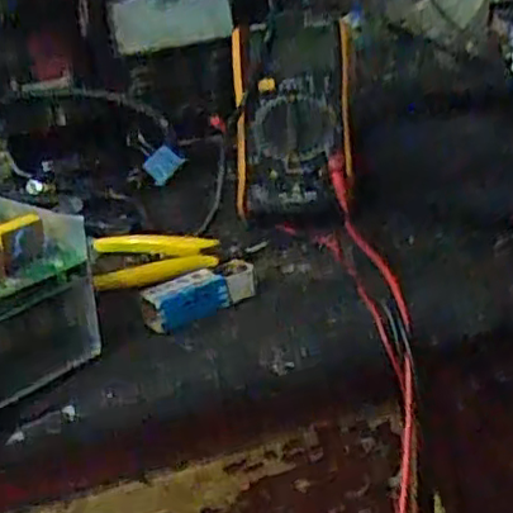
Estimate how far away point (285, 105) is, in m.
0.547
